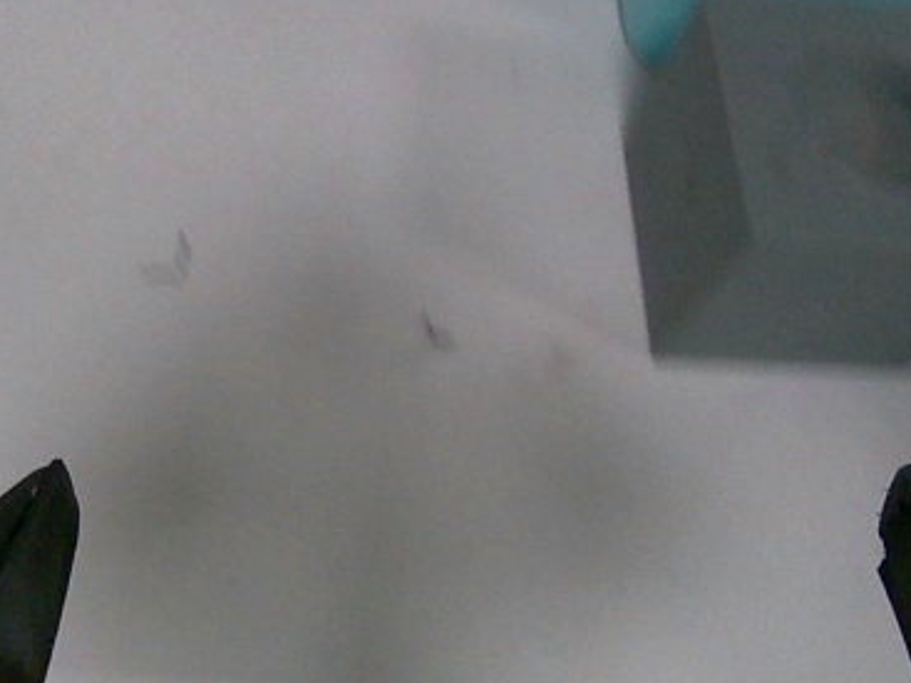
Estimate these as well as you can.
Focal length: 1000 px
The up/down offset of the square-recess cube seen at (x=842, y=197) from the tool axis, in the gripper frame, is 5 centimeters down.
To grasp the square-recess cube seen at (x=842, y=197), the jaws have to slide right.
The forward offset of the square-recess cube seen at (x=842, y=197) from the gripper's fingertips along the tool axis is 16 centimeters.
